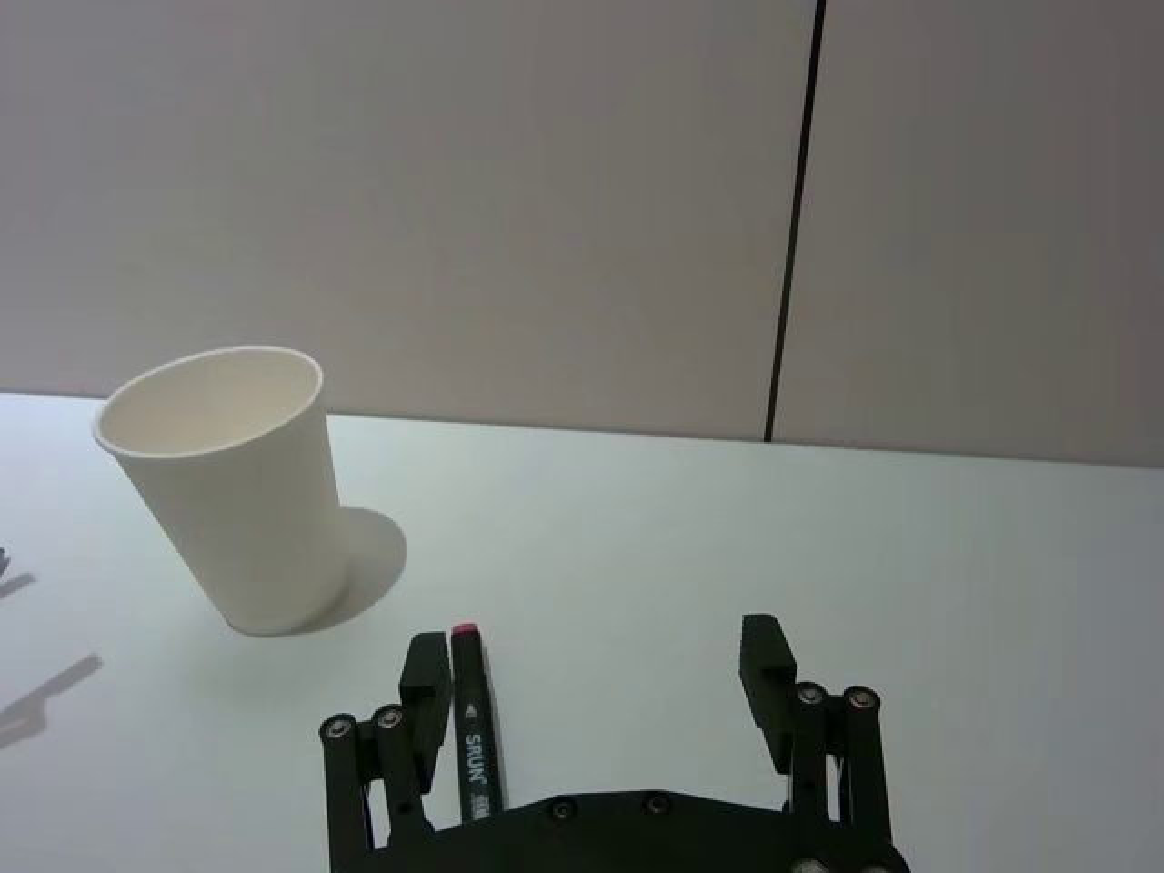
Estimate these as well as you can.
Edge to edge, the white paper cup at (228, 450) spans 7.7 centimeters.
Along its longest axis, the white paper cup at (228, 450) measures 12.7 centimeters.
